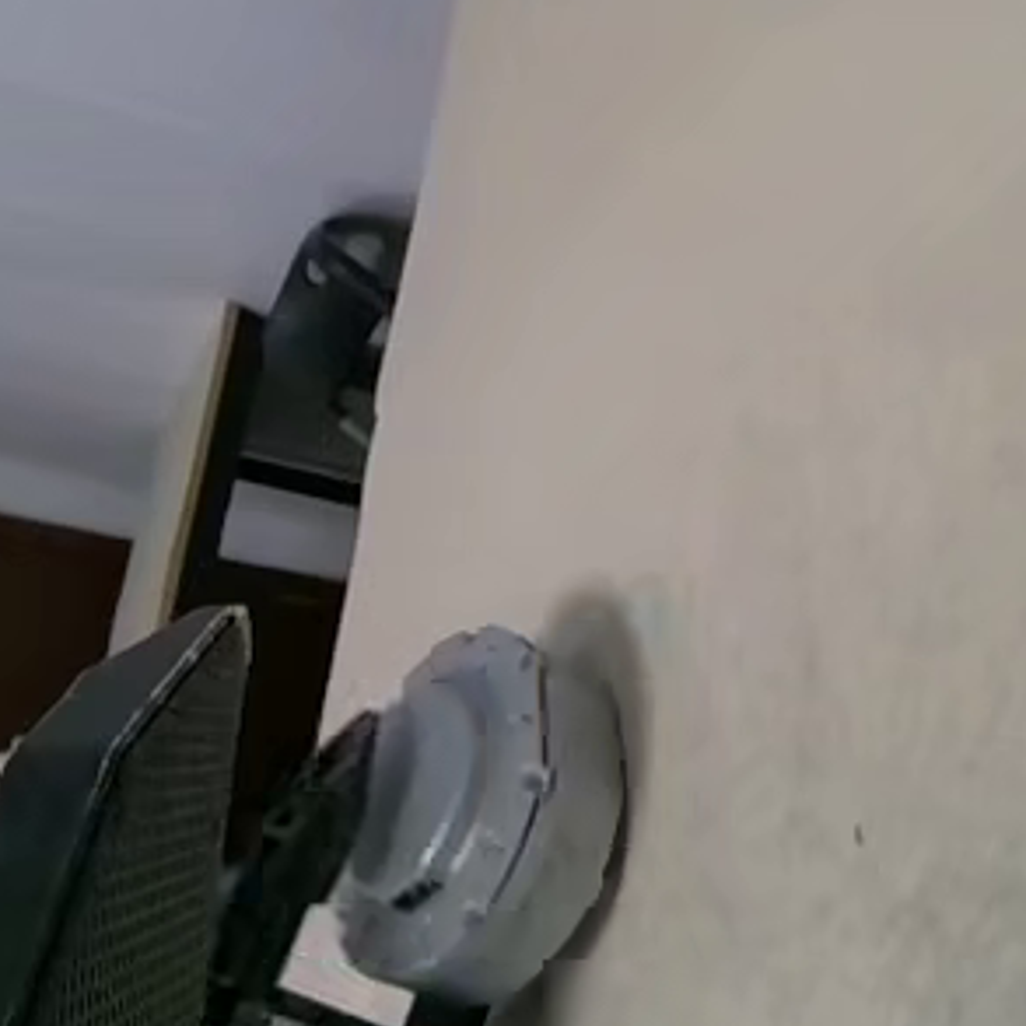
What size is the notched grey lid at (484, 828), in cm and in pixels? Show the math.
Real size ≈ 8.1 cm
Edge pixels: (444, 992), (530, 641)
Size in pixels = √((530 − 444)² + (992 − 641)²) = 361 px
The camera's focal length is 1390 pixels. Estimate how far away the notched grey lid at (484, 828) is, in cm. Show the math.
Distance = focal length × real size ÷ size in pixels = 1390 × 8.1 ÷ 361 = 31.2 cm
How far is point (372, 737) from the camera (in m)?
0.34
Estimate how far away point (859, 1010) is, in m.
0.22
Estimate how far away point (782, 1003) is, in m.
0.24
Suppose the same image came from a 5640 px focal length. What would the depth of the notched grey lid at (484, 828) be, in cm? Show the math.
Distance = focal length × real size ÷ size in pixels = 5640 × 8.1 ÷ 361 = 126.5 cm
